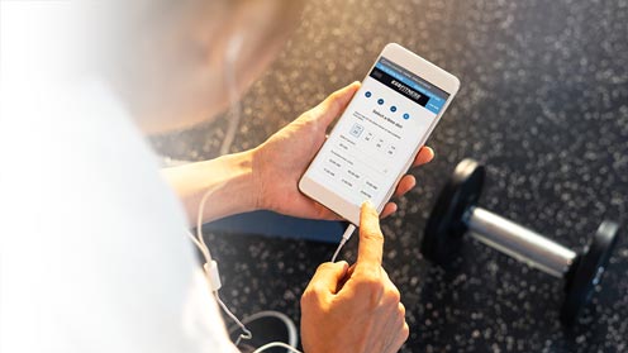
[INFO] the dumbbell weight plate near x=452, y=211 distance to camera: 1.2 m
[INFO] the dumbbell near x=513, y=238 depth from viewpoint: 1.3 m
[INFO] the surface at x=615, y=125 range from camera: 1.4 m
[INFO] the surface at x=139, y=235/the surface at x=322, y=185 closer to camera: the surface at x=139, y=235
